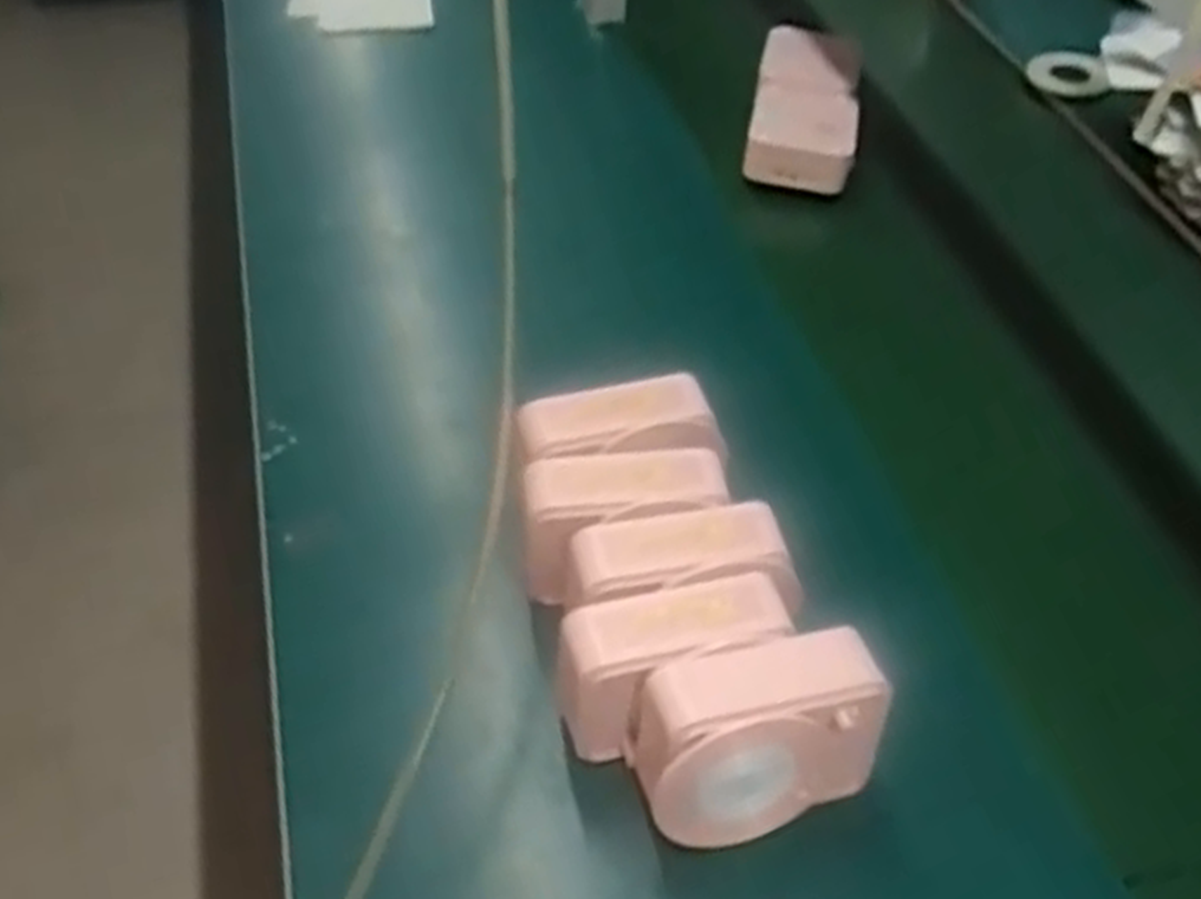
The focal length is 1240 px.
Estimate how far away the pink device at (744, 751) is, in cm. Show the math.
Edge pixels: (631, 761), (890, 704)
Physical size ≈ 14.5 cm
Apparent size = √((890 − 631)² + (761 − 704)²) = 265 px
Depth = focal length × physical size / apparent size = 1240 × 14.5 / 265 = 67.8 cm
